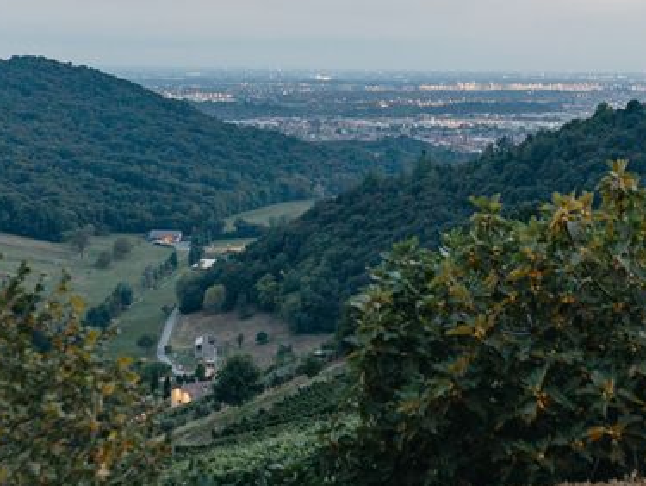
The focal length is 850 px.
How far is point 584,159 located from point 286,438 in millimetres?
55449

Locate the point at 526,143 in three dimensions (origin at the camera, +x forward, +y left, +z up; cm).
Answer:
(7697, -1860, 906)

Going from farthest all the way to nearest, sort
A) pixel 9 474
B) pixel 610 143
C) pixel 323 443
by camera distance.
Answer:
pixel 610 143
pixel 323 443
pixel 9 474

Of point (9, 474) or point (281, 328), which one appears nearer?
point (9, 474)

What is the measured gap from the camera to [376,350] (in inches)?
228

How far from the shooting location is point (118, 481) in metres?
5.75

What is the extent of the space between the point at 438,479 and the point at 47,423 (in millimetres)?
2543

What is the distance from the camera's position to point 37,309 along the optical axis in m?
6.15

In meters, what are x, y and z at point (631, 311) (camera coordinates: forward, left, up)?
(5.56, -2.02, -0.44)

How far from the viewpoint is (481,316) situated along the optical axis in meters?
5.27

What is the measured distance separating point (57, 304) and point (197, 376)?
59828mm

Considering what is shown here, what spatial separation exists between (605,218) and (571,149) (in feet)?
234

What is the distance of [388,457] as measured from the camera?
583cm

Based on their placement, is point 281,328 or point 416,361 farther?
point 281,328

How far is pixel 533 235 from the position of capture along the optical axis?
5.63 metres

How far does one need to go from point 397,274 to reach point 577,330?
1.27 m

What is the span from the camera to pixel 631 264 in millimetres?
5398

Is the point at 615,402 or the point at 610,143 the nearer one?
the point at 615,402

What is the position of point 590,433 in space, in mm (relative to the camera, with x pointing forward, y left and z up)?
(4973, -1550, -1101)

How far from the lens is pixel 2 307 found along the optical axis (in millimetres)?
5911

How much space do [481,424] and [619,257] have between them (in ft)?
4.53

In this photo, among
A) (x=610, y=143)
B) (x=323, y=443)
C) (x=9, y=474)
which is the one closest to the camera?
(x=9, y=474)

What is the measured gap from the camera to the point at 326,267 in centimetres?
7696
